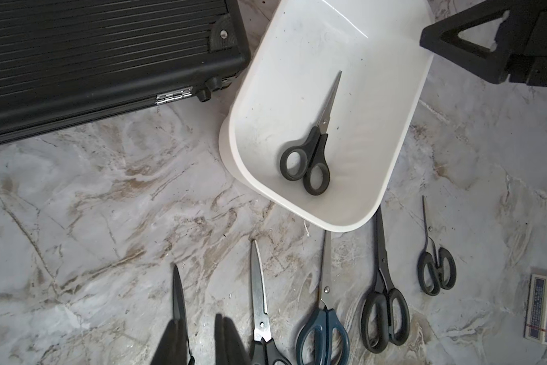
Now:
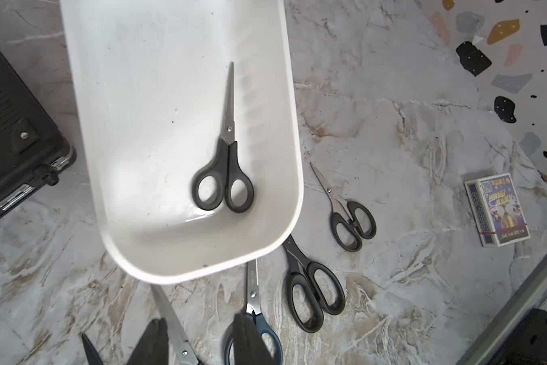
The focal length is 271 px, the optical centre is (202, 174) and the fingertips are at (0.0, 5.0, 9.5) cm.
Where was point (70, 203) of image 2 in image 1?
[204, 128]
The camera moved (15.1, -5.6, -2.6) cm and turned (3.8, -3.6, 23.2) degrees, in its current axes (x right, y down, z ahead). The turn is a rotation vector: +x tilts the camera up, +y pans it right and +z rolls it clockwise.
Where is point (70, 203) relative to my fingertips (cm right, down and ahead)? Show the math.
In image 1: (204, 128)
Lens distortion: small
Without the rotation = (204, 128) rotated by (-3.8, 3.6, -23.2) degrees = (206, 145)
Parallax in x = 206 - 70 = 136 px
Pixels from centre = 206 - 202 = 4 px
Depth = (focal length * move right - pixels from centre * move ahead) / parallax = (271 * 15.1 - 4 * (-2.6)) / 136 = (4092.1 - (-10.4)) / 136 = 4102.5 / 136 = 30.2 cm
Right of the camera ≈ -14.7 cm
Down from the camera ≈ 2.9 cm
Offset = (right, down, depth) - fingertips = (-14.7, 2.9, 30.2) - (0.0, 5.0, 9.5) = (-14.7, -2.1, 20.7) cm
Between the fingers? no
